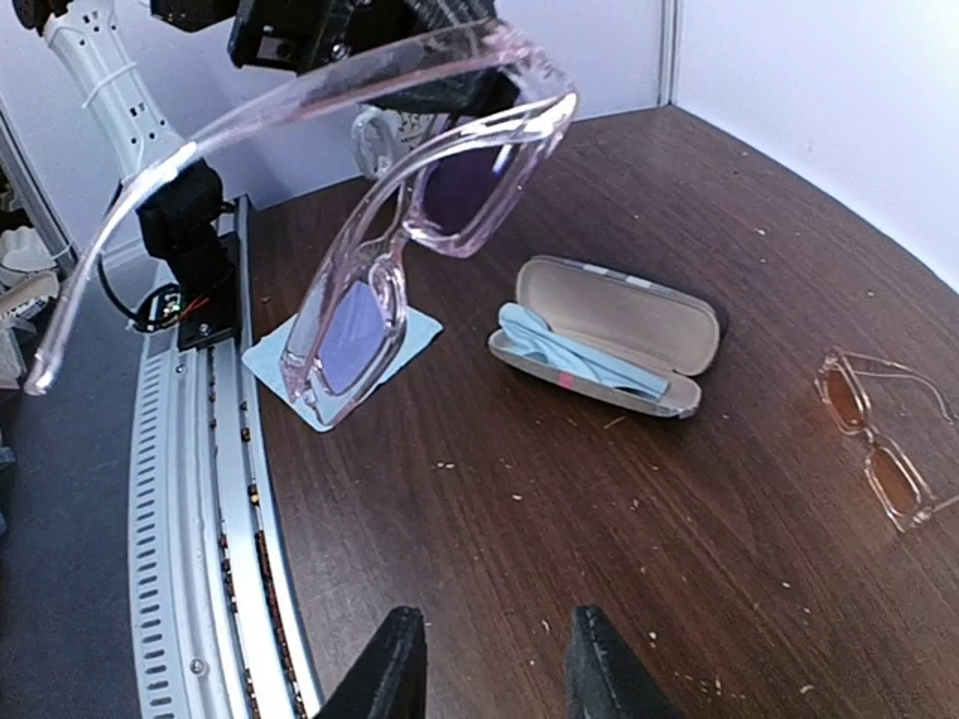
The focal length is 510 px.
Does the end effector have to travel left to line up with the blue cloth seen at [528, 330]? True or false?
False.
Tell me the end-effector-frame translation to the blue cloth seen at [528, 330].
2.8 cm right / 4.6 cm down / 29.0 cm forward.
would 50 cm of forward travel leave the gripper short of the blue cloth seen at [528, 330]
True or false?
False.
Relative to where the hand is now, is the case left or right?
Right.
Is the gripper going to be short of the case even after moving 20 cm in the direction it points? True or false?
True.
